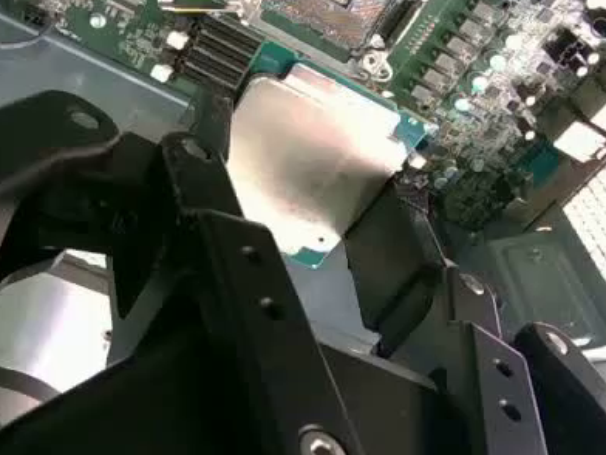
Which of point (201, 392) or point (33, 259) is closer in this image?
point (201, 392)

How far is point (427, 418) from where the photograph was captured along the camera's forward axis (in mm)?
87

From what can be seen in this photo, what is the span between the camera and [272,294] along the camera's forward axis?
83mm

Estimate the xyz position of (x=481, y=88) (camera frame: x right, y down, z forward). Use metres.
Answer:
(0.094, -0.074, 0.328)

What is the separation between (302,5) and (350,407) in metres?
0.26

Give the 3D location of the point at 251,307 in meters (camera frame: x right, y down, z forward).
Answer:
(-0.007, 0.010, 0.079)

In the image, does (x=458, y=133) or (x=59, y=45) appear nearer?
(x=59, y=45)

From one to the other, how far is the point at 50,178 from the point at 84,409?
41 mm

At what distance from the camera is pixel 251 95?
13.6cm

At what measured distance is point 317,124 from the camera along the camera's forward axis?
142mm

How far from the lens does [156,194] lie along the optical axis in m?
0.10

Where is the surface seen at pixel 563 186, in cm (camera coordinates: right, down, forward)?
(14.3, -2.3, 34.6)

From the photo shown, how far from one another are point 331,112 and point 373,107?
12mm

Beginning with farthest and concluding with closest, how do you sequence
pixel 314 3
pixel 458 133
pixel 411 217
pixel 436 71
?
1. pixel 458 133
2. pixel 436 71
3. pixel 314 3
4. pixel 411 217

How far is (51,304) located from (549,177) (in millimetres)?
323

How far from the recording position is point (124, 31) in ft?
1.01

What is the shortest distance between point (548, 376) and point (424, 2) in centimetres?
23.4

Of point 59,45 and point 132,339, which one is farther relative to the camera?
point 59,45

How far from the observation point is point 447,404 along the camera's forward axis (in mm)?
91

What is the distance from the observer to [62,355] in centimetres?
39.1

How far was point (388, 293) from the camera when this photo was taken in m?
0.14

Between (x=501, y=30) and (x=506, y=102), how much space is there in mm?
43

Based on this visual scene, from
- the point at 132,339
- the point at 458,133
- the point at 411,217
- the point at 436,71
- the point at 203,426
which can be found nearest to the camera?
the point at 203,426
